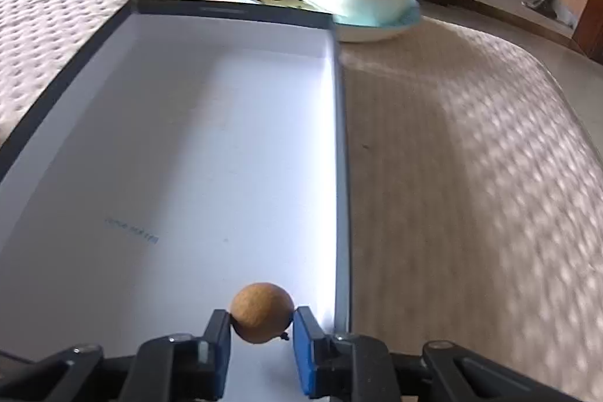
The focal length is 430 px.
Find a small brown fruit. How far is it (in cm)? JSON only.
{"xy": [262, 312], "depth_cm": 13.9}
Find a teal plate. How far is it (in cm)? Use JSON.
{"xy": [394, 28], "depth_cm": 34.7}
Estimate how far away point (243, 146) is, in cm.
25.9
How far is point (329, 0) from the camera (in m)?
0.353
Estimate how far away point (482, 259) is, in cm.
21.9
